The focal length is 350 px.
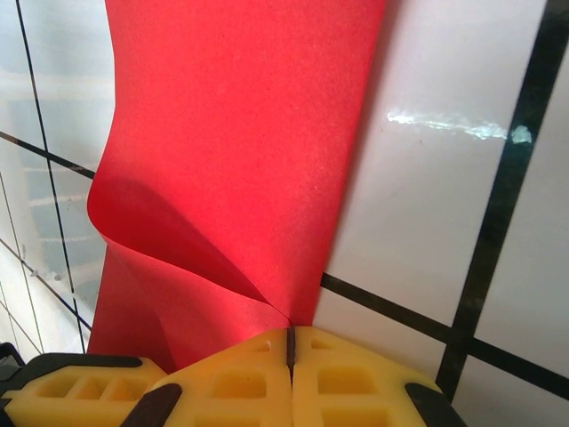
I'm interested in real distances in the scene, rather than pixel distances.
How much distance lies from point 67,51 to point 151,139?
65mm

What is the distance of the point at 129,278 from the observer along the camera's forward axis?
0.139 metres

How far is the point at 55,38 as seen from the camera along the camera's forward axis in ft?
0.460

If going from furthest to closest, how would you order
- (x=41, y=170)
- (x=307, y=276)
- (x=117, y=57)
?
(x=41, y=170) > (x=117, y=57) > (x=307, y=276)

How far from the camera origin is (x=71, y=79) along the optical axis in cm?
14.0

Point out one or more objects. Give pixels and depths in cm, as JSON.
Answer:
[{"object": "paper", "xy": [240, 133], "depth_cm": 8.6}]

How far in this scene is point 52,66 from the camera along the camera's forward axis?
148 mm

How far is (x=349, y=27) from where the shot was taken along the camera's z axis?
64 mm

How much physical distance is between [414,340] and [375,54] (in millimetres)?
57

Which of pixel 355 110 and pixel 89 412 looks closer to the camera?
pixel 355 110

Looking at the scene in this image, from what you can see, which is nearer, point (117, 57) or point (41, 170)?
point (117, 57)

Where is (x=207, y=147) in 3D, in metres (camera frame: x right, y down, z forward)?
(-0.021, -0.019, 0.095)

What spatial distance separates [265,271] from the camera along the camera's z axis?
0.305 ft

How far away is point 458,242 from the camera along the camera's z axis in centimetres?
6.2

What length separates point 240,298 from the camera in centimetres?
10.0

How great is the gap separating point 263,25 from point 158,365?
126 millimetres

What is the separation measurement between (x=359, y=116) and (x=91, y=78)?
0.365 ft

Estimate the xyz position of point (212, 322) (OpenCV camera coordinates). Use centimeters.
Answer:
(-2.3, 3.4, 11.2)
